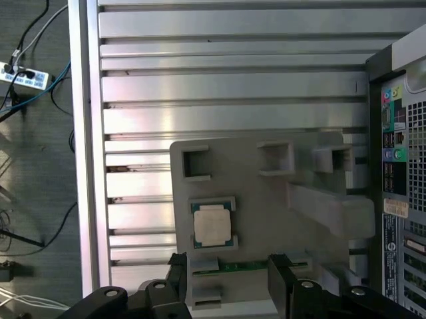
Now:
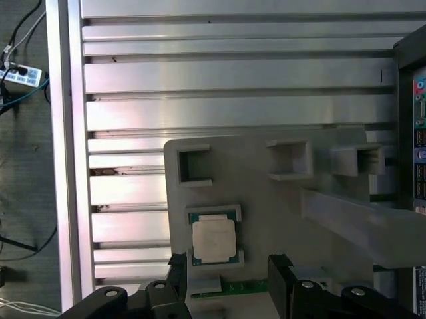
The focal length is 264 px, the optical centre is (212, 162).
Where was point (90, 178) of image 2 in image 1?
[107, 174]
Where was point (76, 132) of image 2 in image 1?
[95, 135]
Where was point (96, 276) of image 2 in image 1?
[111, 258]
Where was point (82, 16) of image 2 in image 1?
[100, 36]
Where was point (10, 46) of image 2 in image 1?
[18, 50]
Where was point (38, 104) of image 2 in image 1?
[45, 106]
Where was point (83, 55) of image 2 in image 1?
[101, 69]
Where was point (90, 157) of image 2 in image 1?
[107, 156]
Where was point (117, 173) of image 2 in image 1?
[129, 170]
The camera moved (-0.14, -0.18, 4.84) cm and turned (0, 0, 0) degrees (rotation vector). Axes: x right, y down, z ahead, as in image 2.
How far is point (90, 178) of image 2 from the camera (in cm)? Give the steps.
In image 1: (107, 174)
Lens distortion: small
Without the rotation = (107, 174) rotated by (0, 0, 0) degrees = (107, 174)
Parallax in x = 107 - 90 = 17 px
Pixels from centre = 107 - 212 = -105 px
Depth = (focal length * move right - pixels from centre * move ahead) / parallax = (264 * (-0.14) - (-105) * 4.84) / 17 = (-36.96 - (-508.2)) / 17 = 471.24 / 17 = 27.7 cm
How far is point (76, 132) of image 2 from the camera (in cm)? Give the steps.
In image 1: (95, 135)
Lens distortion: small
Without the rotation = (95, 135) rotated by (0, 0, 0) degrees = (95, 135)
Parallax in x = 95 - 76 = 19 px
Pixels from centre = 95 - 212 = -117 px
Depth = (focal length * move right - pixels from centre * move ahead) / parallax = (264 * (-0.14) - (-117) * 4.84) / 19 = (-36.96 - (-566.28)) / 19 = 529.32 / 19 = 27.9 cm
